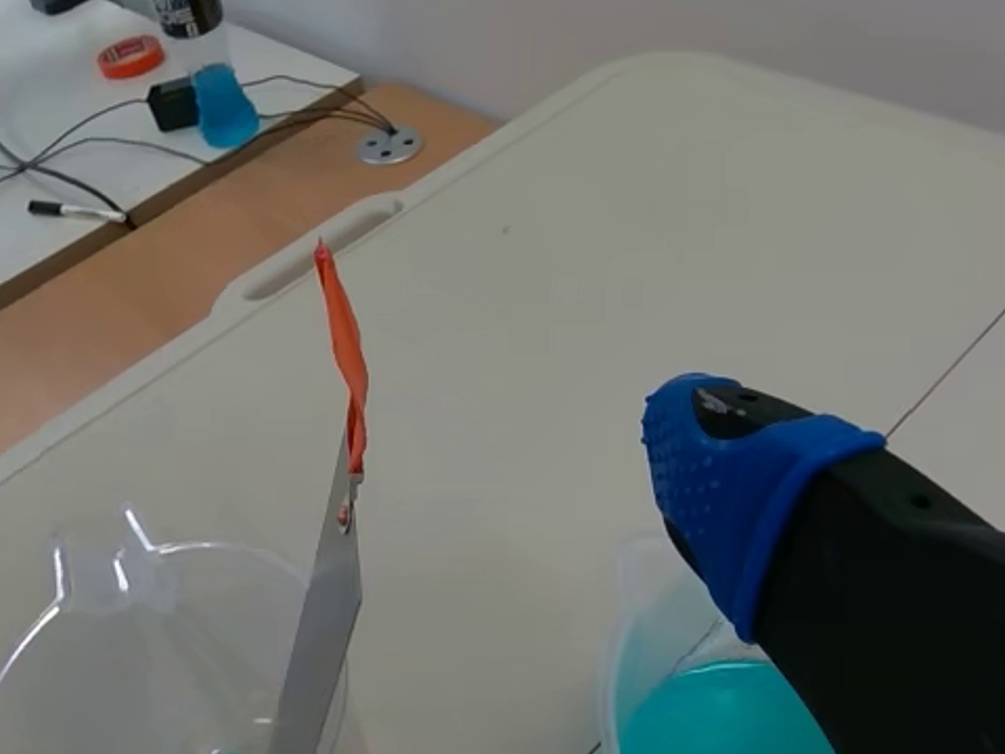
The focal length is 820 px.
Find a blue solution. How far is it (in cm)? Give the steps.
Location: (229, 116)
Endpoints: (202, 69), (240, 145)
Size in the image = sqrt((240 - 202)**2 + (145 - 69)**2) = 85 px
Actual size ~ 9.1 cm
Distance from the camera = focal length * actual size / size in the image = 820 * 9.1 / 85 = 87.8 cm
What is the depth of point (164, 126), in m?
0.98
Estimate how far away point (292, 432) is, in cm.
35.8
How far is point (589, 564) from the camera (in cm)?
29.5
